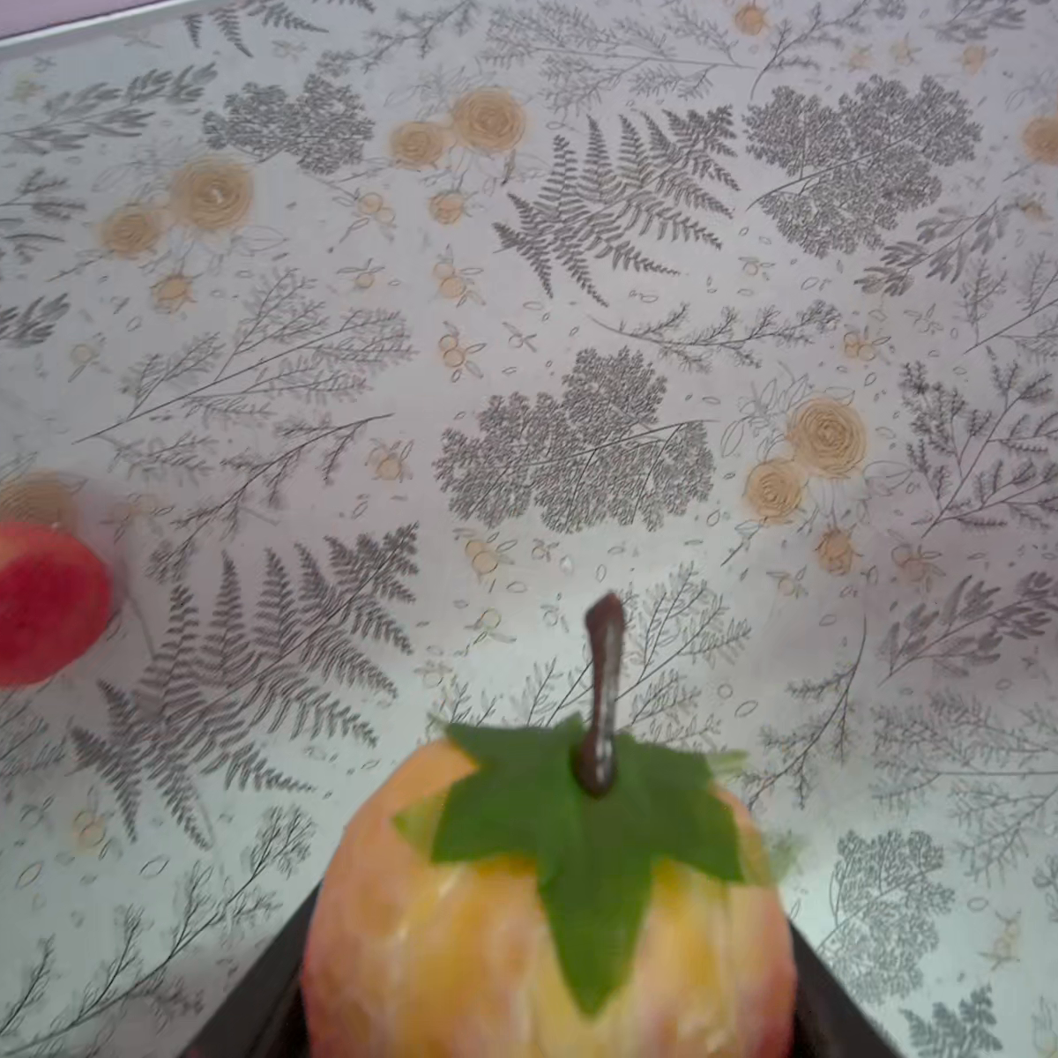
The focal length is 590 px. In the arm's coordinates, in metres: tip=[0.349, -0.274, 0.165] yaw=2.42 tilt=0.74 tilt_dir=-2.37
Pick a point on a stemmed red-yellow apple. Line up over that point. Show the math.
Stemmed red-yellow apple: at (497, 944)
Where the gripper would land: (543, 887)
Error right in the picture ≈ -0.008 m
Error up in the picture ≈ 0.003 m
Picture right, in the arm's axes = (cos(yaw), sin(yaw)) = (cos(2.42), sin(2.42)) = (-0.751, 0.661)
Picture up, in the arm's axes = (-sin(yaw), cos(yaw)) = (-0.661, -0.751)
Move = error right × picture right + error up × picture up = -0.008 × (-0.751, 0.661) + 0.003 × (-0.661, -0.751) = (0.004, -0.008) m
Goal = tip + move = (0.349, -0.274) + (0.004, -0.008) = (0.353, -0.282) m
Distance to move = √(0.004² + (-0.008)²) = 0.009 m
Lined up already (within 0.02 m)? 0.009 < 0.02, so yes
